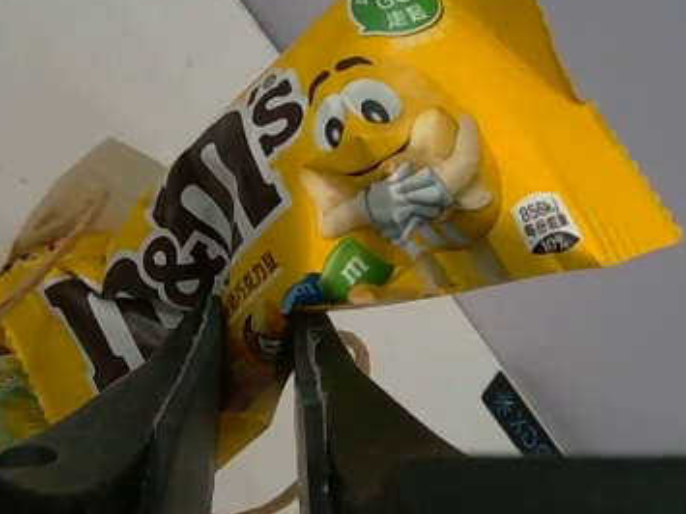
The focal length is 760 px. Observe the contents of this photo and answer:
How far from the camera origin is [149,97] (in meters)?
0.497

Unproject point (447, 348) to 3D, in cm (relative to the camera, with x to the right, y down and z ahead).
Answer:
(8.0, 7.1, 59.6)

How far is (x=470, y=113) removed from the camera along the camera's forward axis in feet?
0.379

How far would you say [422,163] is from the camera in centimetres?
11.6

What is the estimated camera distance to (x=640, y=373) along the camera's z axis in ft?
1.794

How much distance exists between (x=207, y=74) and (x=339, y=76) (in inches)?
16.90

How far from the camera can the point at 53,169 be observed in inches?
17.71

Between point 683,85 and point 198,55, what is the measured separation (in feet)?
1.017

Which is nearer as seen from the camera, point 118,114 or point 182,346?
point 182,346

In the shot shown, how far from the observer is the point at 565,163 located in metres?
0.114

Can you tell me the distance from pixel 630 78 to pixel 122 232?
13.70 inches

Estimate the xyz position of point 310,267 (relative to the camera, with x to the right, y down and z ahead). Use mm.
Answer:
(-5, 2, 122)

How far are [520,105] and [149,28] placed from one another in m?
0.445

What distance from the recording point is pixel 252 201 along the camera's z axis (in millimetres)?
129

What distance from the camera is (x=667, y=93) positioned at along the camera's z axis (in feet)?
1.345

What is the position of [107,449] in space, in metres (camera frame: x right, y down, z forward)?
(-0.024, 0.019, 0.076)

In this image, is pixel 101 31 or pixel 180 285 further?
pixel 101 31

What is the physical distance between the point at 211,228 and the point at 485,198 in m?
0.051

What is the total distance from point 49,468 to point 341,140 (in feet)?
0.230

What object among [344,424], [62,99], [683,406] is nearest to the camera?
[344,424]

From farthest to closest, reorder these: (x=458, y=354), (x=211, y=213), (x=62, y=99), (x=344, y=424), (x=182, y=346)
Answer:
1. (x=458, y=354)
2. (x=62, y=99)
3. (x=211, y=213)
4. (x=182, y=346)
5. (x=344, y=424)

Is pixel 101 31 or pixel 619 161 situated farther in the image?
pixel 101 31

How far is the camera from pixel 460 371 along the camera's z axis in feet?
1.966
